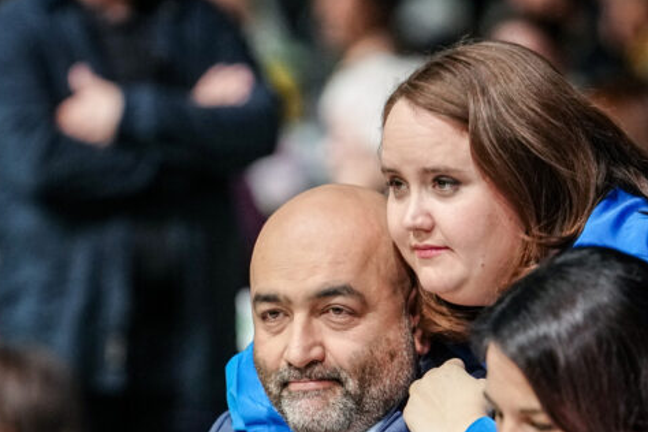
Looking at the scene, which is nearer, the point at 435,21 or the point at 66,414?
the point at 66,414

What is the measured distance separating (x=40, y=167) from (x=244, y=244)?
1339mm

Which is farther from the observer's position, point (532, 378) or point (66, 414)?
point (66, 414)

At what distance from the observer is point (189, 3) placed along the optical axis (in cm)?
853

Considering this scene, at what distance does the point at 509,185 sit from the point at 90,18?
4247 mm

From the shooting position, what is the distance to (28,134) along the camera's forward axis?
8004 millimetres

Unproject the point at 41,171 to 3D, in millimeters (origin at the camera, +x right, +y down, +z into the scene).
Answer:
(-748, -118, 7949)

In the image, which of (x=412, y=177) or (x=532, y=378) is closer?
(x=532, y=378)

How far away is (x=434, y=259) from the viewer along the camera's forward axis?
4278 millimetres

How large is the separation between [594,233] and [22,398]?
4.23 meters

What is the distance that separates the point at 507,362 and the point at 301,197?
1293 millimetres

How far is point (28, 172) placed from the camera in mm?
7980

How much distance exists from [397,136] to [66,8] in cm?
408

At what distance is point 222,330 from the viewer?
8362 mm

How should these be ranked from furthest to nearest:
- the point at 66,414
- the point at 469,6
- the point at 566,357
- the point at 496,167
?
the point at 469,6 > the point at 66,414 > the point at 496,167 > the point at 566,357

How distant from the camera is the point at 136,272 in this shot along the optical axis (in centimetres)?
817

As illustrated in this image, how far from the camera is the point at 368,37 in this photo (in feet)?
48.1

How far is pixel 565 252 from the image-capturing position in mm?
3596

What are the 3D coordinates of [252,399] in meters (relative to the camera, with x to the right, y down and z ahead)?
(-0.11, 0.29, 4.71)

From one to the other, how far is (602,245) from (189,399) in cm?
446

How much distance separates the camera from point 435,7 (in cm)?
1761

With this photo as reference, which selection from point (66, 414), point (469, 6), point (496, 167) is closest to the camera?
point (496, 167)

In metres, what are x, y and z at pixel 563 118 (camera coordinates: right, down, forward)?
(0.33, -0.14, 4.15)
